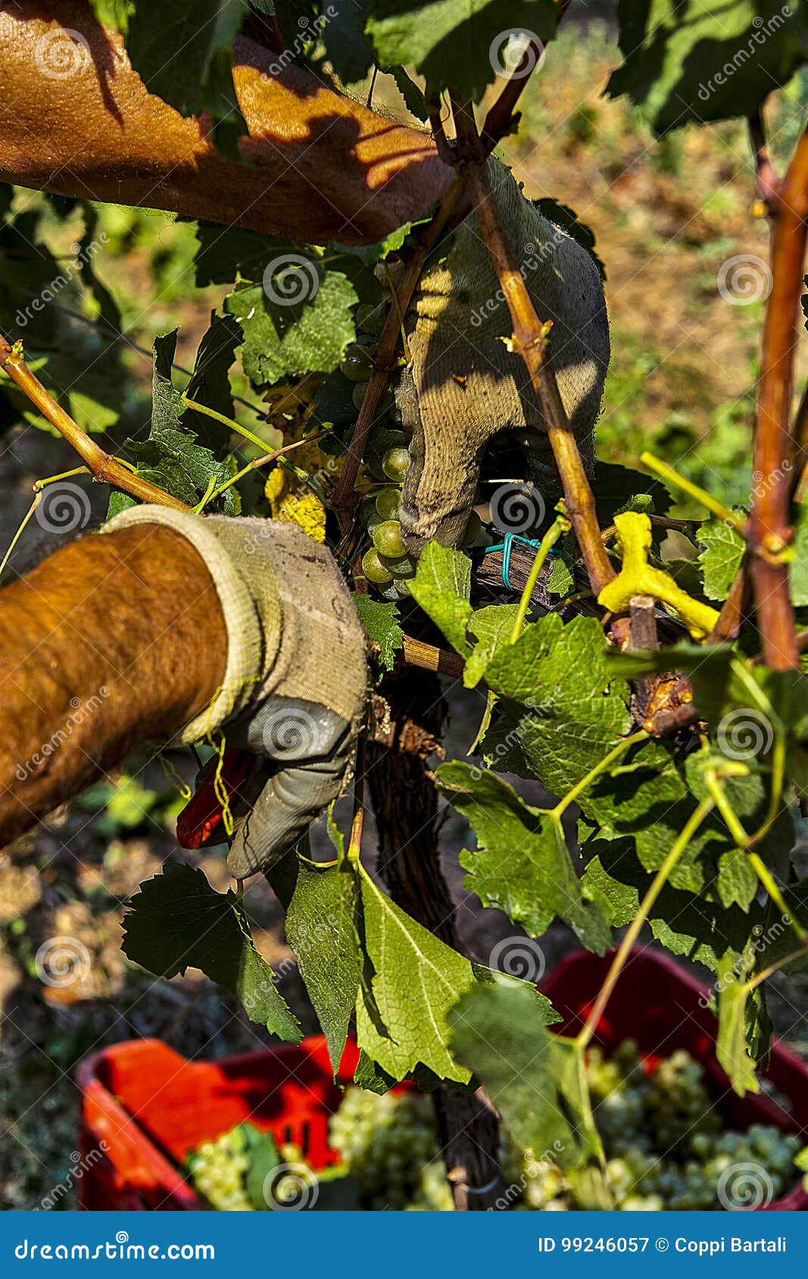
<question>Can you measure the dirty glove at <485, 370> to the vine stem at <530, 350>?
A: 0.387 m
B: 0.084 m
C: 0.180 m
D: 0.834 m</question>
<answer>B</answer>
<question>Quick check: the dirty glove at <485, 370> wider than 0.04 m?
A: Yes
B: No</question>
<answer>A</answer>
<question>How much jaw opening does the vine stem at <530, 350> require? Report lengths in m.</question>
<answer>0.012 m.</answer>
